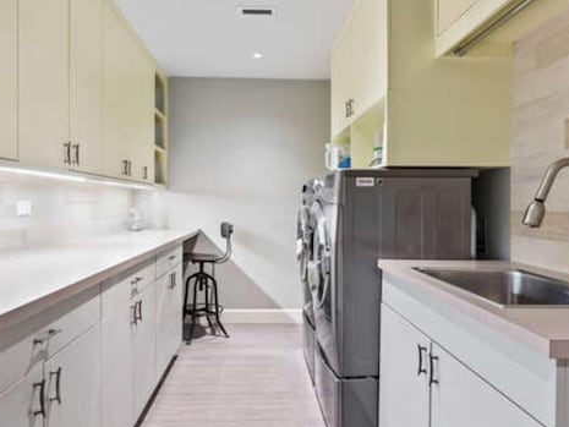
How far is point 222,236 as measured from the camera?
13.6 ft

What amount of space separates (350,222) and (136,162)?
186 centimetres

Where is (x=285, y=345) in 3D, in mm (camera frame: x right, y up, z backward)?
(8, -1122, -3662)

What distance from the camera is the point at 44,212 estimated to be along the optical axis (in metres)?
2.46

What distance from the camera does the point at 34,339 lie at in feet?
3.85

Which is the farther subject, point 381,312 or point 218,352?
point 218,352

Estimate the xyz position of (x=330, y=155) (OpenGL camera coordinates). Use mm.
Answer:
(372, 464, -3449)

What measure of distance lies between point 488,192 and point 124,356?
77.8 inches

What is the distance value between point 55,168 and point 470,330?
70.4 inches

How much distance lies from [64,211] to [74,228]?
175mm

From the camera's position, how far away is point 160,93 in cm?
407

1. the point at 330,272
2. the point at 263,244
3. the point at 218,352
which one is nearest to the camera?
the point at 330,272

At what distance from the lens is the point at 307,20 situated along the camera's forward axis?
2856 mm

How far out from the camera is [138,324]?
2194 mm

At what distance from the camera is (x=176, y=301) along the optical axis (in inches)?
126

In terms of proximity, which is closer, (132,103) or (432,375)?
(432,375)

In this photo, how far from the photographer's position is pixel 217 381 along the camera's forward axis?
2.92 meters

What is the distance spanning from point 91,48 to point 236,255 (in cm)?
246

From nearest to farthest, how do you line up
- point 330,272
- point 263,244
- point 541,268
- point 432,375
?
point 432,375
point 541,268
point 330,272
point 263,244

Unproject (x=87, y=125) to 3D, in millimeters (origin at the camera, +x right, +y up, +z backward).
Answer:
(-1058, 473, -2261)

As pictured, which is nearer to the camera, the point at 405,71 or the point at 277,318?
the point at 405,71

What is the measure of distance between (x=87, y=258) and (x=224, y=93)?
2.74 meters

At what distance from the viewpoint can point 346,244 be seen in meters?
2.04
